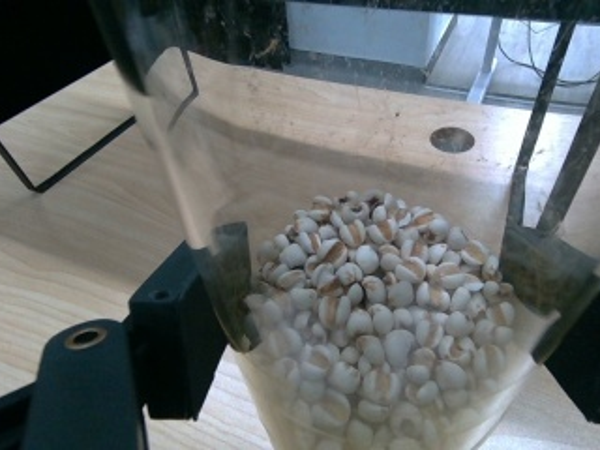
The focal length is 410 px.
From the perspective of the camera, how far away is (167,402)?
75 mm

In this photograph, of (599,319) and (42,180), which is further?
(42,180)

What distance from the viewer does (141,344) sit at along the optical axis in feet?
0.236

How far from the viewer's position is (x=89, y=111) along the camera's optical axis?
21.78 inches

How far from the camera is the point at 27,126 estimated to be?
1.780 feet

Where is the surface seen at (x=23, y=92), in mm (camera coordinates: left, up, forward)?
(509, 245, 798)

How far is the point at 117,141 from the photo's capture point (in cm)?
49.4

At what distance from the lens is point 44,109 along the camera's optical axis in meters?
0.568

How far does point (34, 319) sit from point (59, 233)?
94 mm

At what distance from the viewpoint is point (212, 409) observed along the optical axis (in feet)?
0.850

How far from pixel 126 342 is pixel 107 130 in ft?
1.678

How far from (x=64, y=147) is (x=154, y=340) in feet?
1.652

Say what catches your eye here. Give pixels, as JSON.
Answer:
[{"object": "clear jar", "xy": [372, 310]}]

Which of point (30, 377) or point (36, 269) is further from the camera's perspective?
point (36, 269)

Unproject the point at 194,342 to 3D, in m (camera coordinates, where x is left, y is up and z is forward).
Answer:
(0.019, -0.021, 0.075)

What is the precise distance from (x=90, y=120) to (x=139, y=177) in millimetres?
157

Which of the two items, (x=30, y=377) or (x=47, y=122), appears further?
(x=47, y=122)

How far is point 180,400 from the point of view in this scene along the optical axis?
74 millimetres
